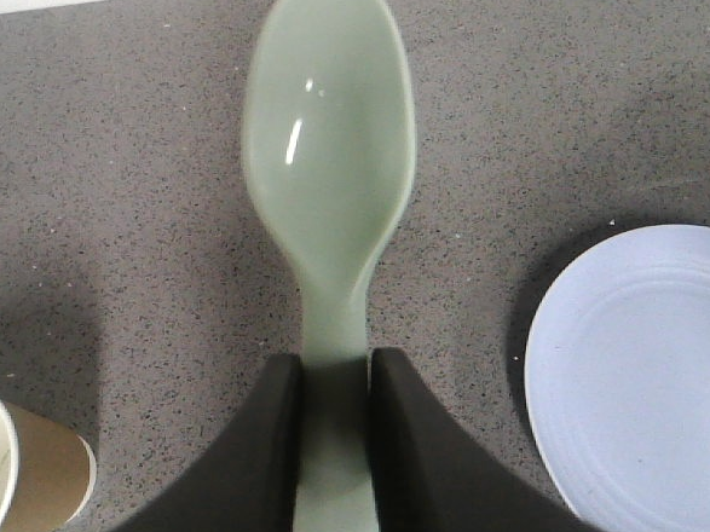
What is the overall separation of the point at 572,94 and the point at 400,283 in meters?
0.207

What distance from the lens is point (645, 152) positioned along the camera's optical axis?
0.454 m

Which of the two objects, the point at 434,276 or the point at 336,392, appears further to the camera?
the point at 434,276

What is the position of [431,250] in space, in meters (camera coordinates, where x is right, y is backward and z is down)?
(0.054, -0.424, -0.011)

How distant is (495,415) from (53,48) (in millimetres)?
440

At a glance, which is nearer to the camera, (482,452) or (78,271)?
(482,452)

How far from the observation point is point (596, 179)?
44.5 cm

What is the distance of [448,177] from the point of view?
44.4cm

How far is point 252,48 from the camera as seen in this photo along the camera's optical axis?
0.482m

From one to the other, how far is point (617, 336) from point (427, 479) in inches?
14.04

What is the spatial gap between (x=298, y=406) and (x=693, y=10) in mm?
547

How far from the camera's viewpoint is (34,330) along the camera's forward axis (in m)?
0.403

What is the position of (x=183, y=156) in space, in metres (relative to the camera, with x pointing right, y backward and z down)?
(-0.130, -0.448, -0.083)

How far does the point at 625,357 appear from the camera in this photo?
39.1 centimetres

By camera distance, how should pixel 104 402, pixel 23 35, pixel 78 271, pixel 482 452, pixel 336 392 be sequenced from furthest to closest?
1. pixel 23 35
2. pixel 78 271
3. pixel 104 402
4. pixel 336 392
5. pixel 482 452

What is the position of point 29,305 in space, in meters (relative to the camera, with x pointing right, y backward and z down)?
(-0.223, -0.409, 0.027)

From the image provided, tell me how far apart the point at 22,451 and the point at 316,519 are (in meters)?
0.213

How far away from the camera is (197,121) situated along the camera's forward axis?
1.506 ft

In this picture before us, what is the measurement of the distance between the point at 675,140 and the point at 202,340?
37.4 cm

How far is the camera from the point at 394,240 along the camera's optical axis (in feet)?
1.400

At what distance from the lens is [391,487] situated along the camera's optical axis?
0.094 meters

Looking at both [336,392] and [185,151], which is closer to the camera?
[336,392]

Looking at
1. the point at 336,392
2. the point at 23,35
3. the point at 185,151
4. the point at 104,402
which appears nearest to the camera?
the point at 336,392
